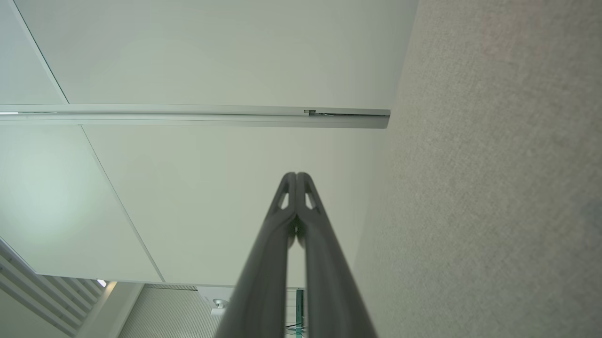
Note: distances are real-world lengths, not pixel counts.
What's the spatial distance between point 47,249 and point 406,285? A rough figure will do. ~1668 millimeters
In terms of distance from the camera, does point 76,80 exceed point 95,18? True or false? true
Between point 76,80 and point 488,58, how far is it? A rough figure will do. ~962 millimeters
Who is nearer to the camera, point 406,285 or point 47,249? point 406,285
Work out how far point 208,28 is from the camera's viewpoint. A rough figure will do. ~580 millimeters
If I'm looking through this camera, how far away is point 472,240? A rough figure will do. ~180 millimeters
